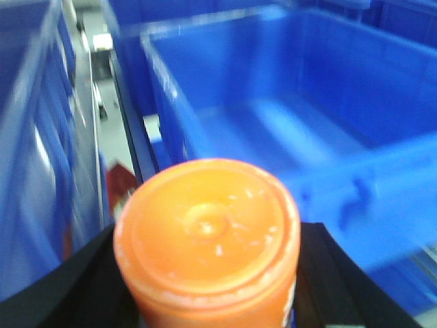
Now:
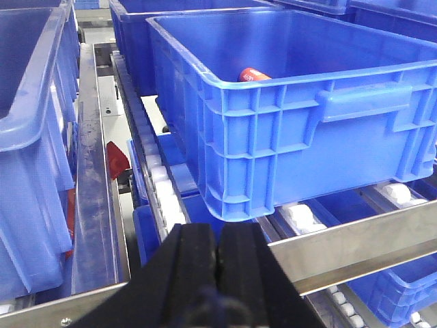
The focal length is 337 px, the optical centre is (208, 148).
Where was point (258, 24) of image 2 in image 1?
[269, 33]
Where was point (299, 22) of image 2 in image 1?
[317, 26]
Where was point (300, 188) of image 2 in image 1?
hidden
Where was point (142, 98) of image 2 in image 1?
[144, 121]
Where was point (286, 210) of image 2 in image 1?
hidden
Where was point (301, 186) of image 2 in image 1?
hidden
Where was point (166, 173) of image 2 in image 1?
hidden
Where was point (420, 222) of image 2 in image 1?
out of view
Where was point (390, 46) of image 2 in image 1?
[436, 73]
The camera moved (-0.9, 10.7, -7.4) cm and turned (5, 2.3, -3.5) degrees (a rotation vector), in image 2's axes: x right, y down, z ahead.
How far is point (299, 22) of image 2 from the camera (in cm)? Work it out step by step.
Match in image 1: (317, 26)
Lens distortion: small
Corrected for the turn = (317, 26) rotated by (-5, -2.3, 3.5) degrees = (306, 66)
Disparity in y = 66 - 22 = 44 px
Pixels from centre = 66 - 148 = -82 px
Depth = (focal length * move down - pixels from centre * move ahead) / disparity = (337 * 10.7 - (-82) * (-7.4)) / 44 = (3605.9 - 606.8) / 44 = 2999.1 / 44 = 68.2 cm
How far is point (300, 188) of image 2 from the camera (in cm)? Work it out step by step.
Match in image 1: hidden, so can't triangulate
Estimated depth: about 39.6 cm
